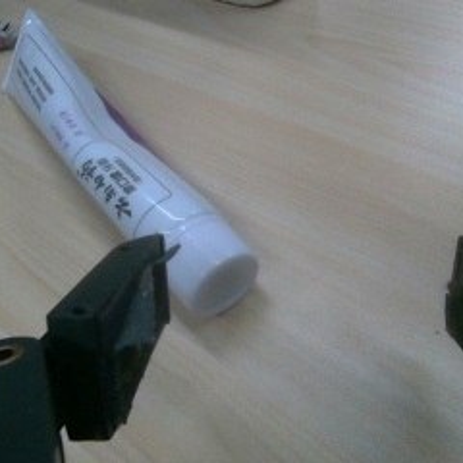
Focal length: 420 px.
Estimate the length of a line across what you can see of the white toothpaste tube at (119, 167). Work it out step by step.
Actual size ≈ 2.7 cm
Endpoints: (90, 194), (144, 146)
Size in the image = √((144 - 90)² + (194 - 146)²) = 72 px
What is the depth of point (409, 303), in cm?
13.9
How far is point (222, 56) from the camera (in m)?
0.232
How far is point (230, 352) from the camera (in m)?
0.136
